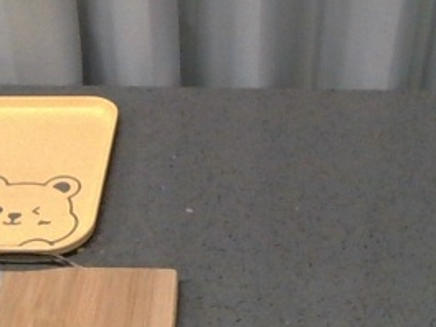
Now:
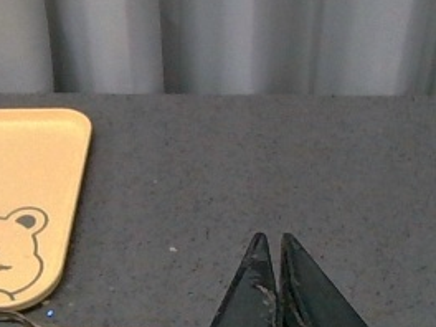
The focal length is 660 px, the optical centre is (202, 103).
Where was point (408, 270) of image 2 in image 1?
[393, 228]
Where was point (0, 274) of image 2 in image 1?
[41, 228]
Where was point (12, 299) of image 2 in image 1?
[52, 246]
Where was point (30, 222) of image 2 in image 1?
[66, 187]
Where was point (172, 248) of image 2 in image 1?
[188, 209]
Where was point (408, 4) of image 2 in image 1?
[399, 6]
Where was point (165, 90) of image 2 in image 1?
[182, 83]
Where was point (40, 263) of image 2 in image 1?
[75, 219]
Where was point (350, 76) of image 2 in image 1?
[348, 73]
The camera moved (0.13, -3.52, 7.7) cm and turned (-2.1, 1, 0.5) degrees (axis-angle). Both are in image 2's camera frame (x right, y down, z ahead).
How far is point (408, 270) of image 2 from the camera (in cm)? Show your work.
Match in image 1: (393, 228)
Lens distortion: small
Corrected for the turn = (393, 228) rotated by (2.1, -1, -0.5) degrees = (380, 201)
Parallax in y = 201 - 270 = -69 px
Pixels from centre = 201 - 103 = 98 px
Depth = (focal length * move down - pixels from centre * move ahead) / parallax = (660 * (-3.52) - 98 * 7.7) / (-69) = (-2323.2 - 754.6) / (-69) = -3077.8 / (-69) = 44.6 cm
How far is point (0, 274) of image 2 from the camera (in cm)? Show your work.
Match in image 1: (41, 228)
Lens distortion: small
Corrected for the turn = (41, 228) rotated by (2.1, -1, -0.5) degrees = (31, 205)
Parallax in y = 205 - 274 = -69 px
Pixels from centre = 205 - 103 = 102 px
Depth = (focal length * move down - pixels from centre * move ahead) / parallax = (660 * (-3.52) - 102 * 7.7) / (-69) = (-2323.2 - 785.4) / (-69) = -3108.6 / (-69) = 45.1 cm
